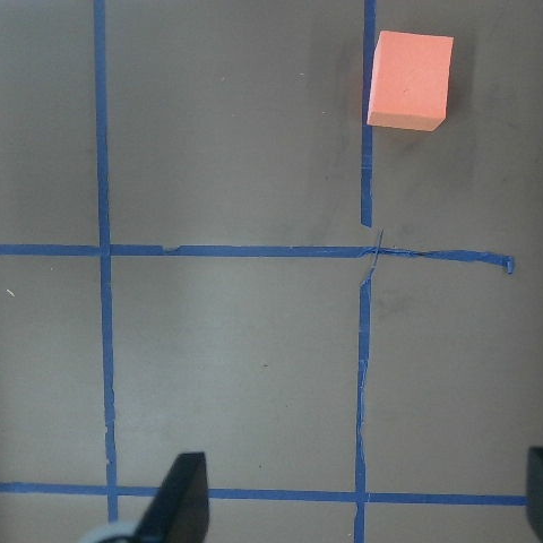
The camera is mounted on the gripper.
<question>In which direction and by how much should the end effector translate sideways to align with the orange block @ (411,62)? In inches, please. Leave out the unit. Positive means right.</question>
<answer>2.1</answer>
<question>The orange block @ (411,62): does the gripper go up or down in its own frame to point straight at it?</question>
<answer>up</answer>
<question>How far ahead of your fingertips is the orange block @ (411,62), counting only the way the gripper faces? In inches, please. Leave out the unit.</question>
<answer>10.8</answer>
